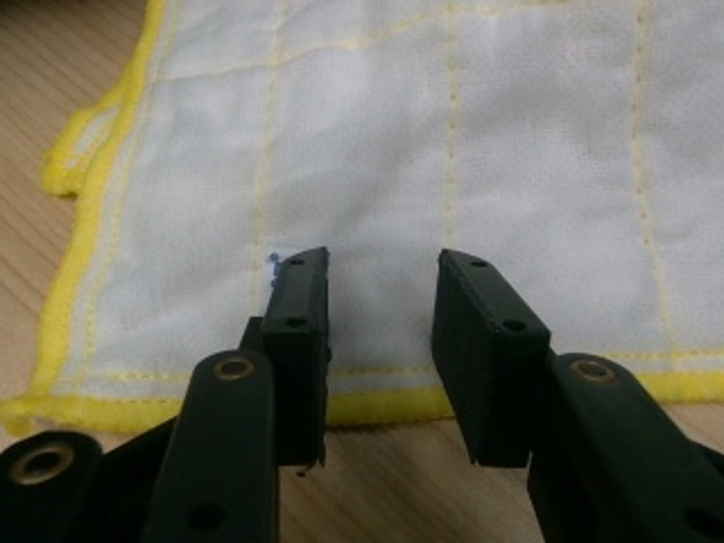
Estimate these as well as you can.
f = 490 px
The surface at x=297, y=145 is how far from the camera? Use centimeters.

12.7 centimeters

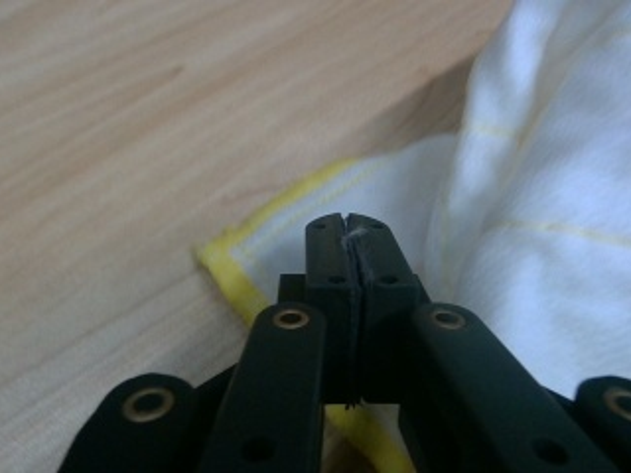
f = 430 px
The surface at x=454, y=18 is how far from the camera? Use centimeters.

18.7 centimeters

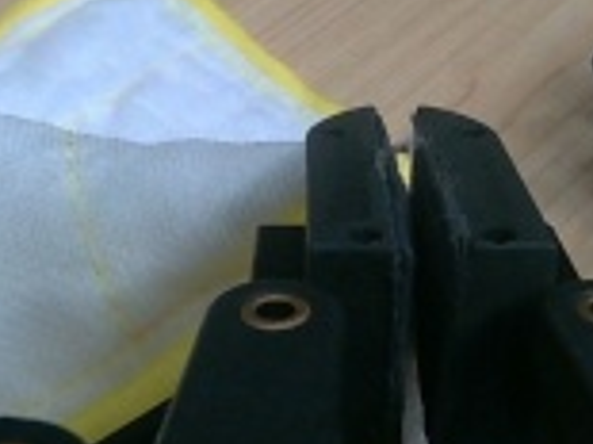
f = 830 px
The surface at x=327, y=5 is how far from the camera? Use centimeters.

26.4 centimeters

